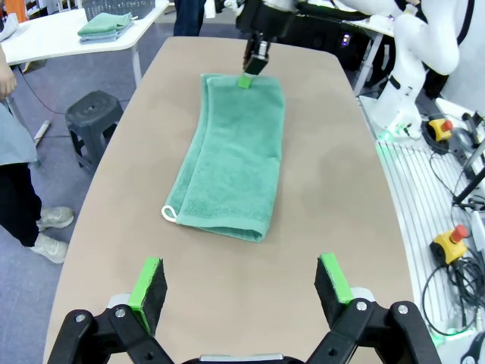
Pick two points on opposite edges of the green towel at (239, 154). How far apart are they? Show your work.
Actual size ≈ 17.5 cm
Endpoints: (192, 143), (279, 164)
Apparent size = √((279 − 192)² + (164 − 143)²) = 89 px
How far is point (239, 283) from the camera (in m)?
0.387
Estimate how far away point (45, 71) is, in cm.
217.7
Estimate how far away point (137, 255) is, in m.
0.396
